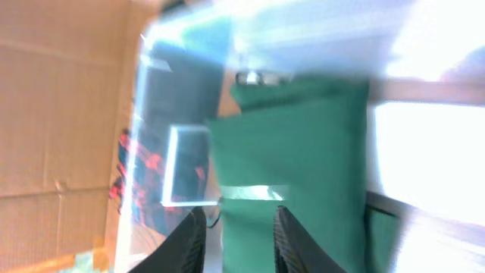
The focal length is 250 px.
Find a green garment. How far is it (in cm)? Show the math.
Location: (290, 145)
Opposite edges: (217, 174), (364, 174)
Span in the image = 364 − 217 = 147 px
Real span ≈ 13.0 cm
Distance = focal length × real span ÷ span in the image = 250 × 13.0 ÷ 147 = 22.1 cm
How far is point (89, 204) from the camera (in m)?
0.777
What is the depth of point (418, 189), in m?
0.180
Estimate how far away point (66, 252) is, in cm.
76.7
